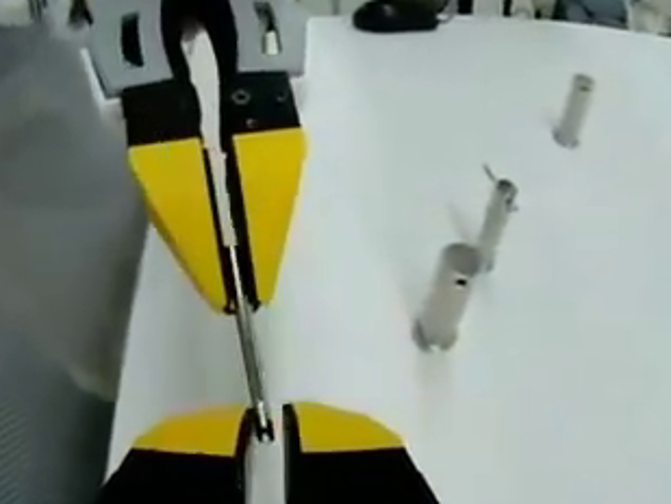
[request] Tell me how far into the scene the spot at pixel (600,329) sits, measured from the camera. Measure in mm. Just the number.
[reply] 252
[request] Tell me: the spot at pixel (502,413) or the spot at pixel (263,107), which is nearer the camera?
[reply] spot at pixel (263,107)
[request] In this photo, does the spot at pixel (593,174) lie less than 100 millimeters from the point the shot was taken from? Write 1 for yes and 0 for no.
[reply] 0
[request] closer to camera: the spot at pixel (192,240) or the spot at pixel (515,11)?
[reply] spot at pixel (192,240)
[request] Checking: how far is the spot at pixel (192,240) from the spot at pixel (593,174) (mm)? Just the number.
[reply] 354
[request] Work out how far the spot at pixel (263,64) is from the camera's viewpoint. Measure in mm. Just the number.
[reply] 131
